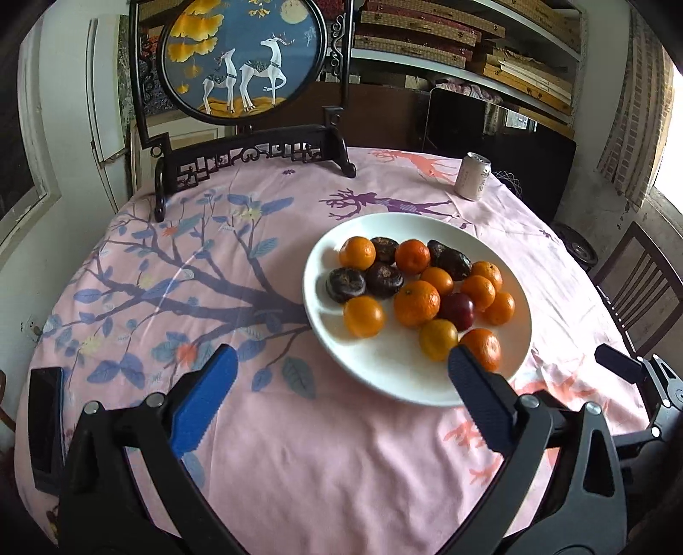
**Question:** Which is nearer to the camera, would you say: point <315, 490> or point <418, 373>?
1. point <418, 373>
2. point <315, 490>
**Answer:** 2.

**Question:** Estimate the real-world distance between point <315, 490> and point <478, 229>.
1. 254 mm
2. 414 mm
**Answer:** 2.

**Question:** Estimate how far from the lens point <173, 320> is.
1. 132 mm
2. 74 mm
3. 419 mm
4. 235 mm
**Answer:** 4.

**Question:** how far apart point <418, 373> and point <173, 320>
1. 151 mm
2. 251 mm
**Answer:** 2.

